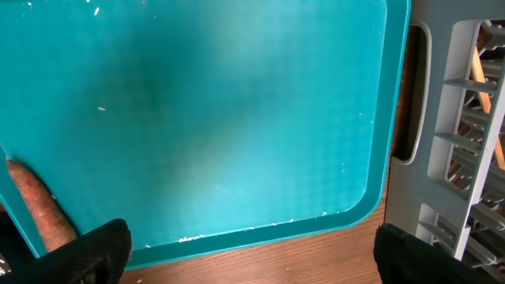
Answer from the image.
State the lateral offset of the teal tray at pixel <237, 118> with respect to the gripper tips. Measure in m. left 0.017 metres
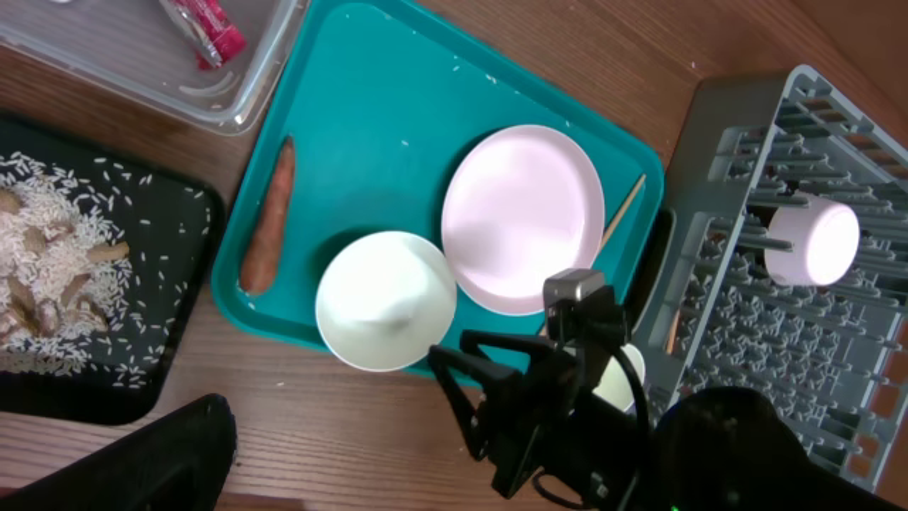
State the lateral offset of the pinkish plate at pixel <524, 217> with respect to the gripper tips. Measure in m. right 0.069 metres
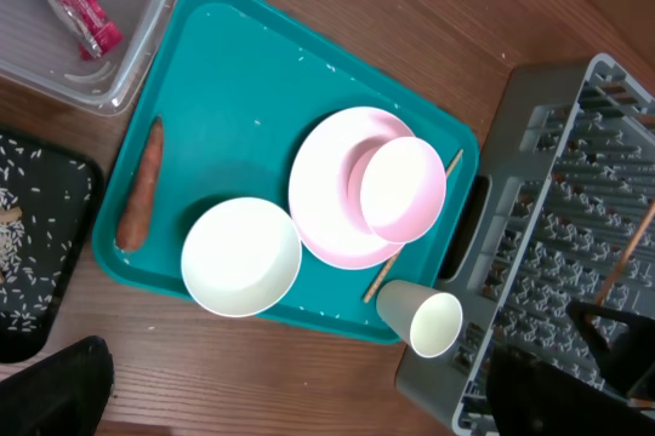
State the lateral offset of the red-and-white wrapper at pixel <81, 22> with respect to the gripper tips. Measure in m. left 0.168 metres
